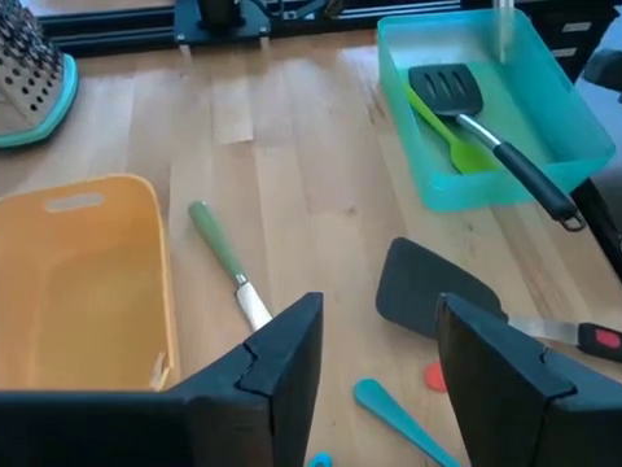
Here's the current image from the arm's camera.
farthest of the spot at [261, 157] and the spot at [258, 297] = spot at [261, 157]
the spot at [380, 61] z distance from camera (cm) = 52.4
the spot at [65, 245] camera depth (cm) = 40.9
